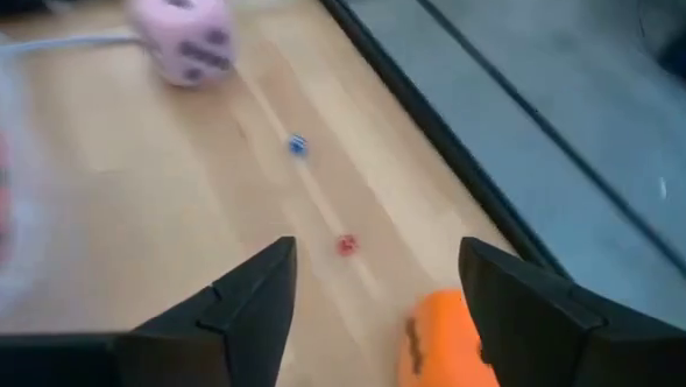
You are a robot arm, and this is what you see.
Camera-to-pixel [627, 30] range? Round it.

Roughly 2.2m

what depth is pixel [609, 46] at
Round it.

Roughly 2.1m

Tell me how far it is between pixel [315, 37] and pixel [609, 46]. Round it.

Roughly 2.3m

